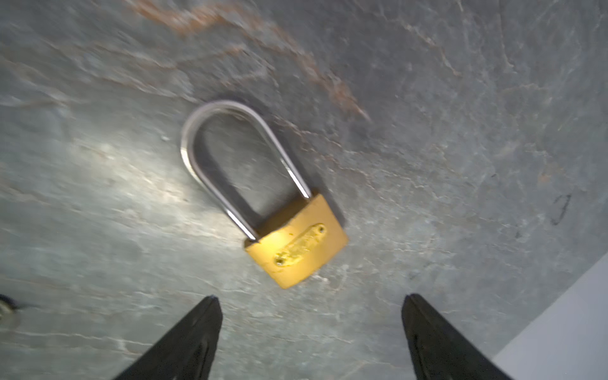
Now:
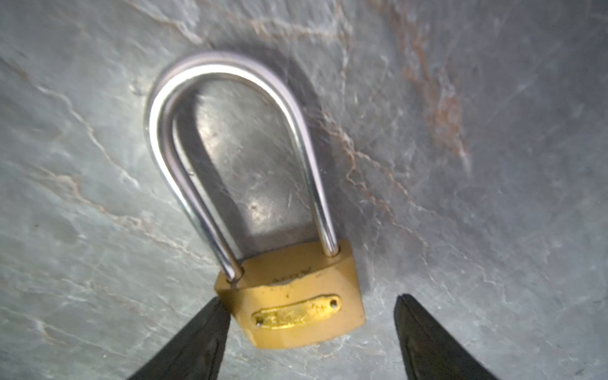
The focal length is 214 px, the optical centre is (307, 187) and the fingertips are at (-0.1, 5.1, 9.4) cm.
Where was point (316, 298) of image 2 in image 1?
[309, 229]
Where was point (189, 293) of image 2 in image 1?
[226, 270]
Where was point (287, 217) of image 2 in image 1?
[275, 188]
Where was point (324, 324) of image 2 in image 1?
[321, 248]
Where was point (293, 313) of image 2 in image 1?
[299, 246]
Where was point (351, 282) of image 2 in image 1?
[327, 212]
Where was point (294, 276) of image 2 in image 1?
[290, 218]
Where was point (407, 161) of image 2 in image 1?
[331, 126]
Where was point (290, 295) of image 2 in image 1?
[293, 233]
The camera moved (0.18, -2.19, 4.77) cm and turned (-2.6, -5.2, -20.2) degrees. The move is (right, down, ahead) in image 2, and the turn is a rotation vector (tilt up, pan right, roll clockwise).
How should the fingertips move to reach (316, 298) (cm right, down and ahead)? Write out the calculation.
Match in image 1: (309, 229)
Lens distortion: small
Corrected for the turn = (309, 229) rotated by (2.6, 5.2, 20.2) degrees = (315, 221)
Parallax in y = 221 − 298 = -77 px
Pixels from centre = 221 − 187 = 34 px
Depth = (focal length × move down − pixels from centre × move ahead) / parallax = (214 × (-2.19) − 34 × 4.77) / (-77) = (-468.66 − 162.18) / (-77) = -630.84 / (-77) = 8.2 cm
Right of the camera ≈ 0.3 cm
Down from the camera ≈ 4.0 cm
From the fingertips = (right, down, depth) − fingertips = (0.3, 4.0, 8.2) − (-0.1, 5.1, 9.4) = (0.4, -1.1, -1.2) cm
Between the fingers? maybe
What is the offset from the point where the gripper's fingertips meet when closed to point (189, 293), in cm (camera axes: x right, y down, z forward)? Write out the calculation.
Match in image 1: (226, 270)
Lens distortion: small
Corrected for the turn = (226, 270) rotated by (2.6, 5.2, 20.2) degrees = (227, 229)
Parallax in y = 229 − 293 = -64 px
Pixels from centre = 229 − 187 = 42 px
Depth = (focal length × move down − pixels from centre × move ahead) / parallax = (214 × (-2.19) − 42 × 4.77) / (-64) = (-468.66 − 200.34) / (-64) = -669 / (-64) = 10.5 cm
Right of the camera ≈ -5.8 cm
Down from the camera ≈ 4.9 cm
From the fingertips = (right, down, depth) − fingertips = (-5.8, 4.9, 10.5) − (-0.1, 5.1, 9.4) = (-5.7, -0.2, 1.1) cm
Between the fingers? no
